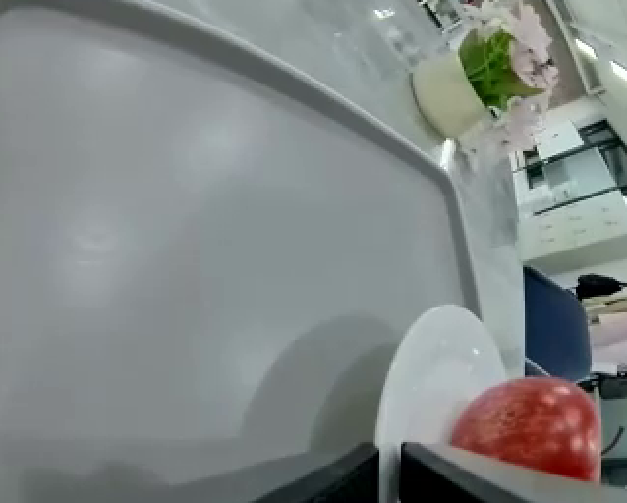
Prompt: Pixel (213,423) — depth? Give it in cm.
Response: approximately 10.8 cm

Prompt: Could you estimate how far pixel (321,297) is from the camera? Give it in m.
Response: approximately 0.164 m

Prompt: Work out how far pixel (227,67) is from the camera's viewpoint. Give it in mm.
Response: approximately 172 mm

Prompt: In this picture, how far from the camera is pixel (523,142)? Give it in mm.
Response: approximately 353 mm

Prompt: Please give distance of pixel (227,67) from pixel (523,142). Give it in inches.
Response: approximately 15.5 in

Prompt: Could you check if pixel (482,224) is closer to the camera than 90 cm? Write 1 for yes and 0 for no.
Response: 1

